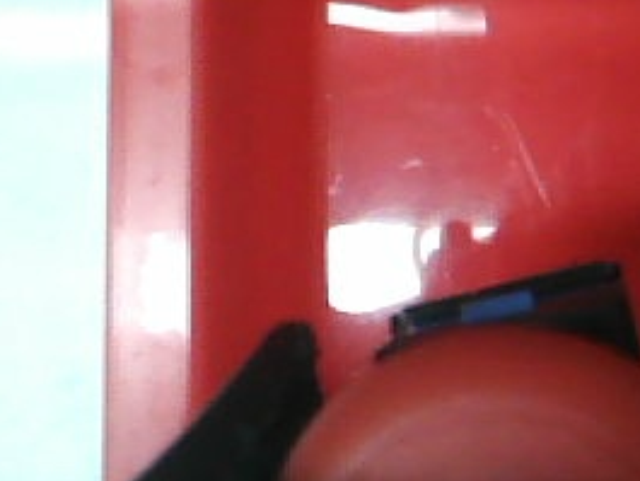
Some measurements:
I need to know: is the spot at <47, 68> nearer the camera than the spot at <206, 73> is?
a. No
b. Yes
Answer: a. No
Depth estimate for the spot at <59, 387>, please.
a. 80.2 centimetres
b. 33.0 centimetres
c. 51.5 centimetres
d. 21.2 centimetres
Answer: d. 21.2 centimetres
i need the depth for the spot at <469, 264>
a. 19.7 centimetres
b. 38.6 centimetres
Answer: a. 19.7 centimetres
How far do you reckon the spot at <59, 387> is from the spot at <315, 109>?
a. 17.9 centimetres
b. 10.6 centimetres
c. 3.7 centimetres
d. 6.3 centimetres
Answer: d. 6.3 centimetres
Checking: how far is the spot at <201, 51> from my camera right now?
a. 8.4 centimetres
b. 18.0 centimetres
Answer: b. 18.0 centimetres
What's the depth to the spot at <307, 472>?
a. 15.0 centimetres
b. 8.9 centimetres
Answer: b. 8.9 centimetres
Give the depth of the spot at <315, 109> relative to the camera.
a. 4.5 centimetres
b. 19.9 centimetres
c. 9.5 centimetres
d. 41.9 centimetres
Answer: b. 19.9 centimetres
